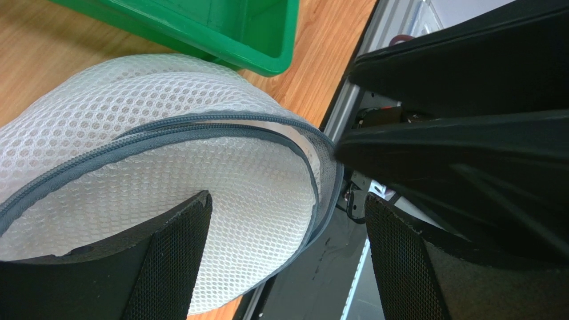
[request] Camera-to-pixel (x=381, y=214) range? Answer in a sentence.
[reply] The camera sees pixel (x=381, y=214) at a depth of 4.9 inches.
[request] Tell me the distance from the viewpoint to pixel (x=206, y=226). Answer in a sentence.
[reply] The camera sees pixel (x=206, y=226) at a depth of 5.6 inches.
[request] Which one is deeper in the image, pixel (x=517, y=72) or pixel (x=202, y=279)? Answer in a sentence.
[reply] Between pixel (x=202, y=279) and pixel (x=517, y=72), the one lying at greater depth is pixel (x=202, y=279).
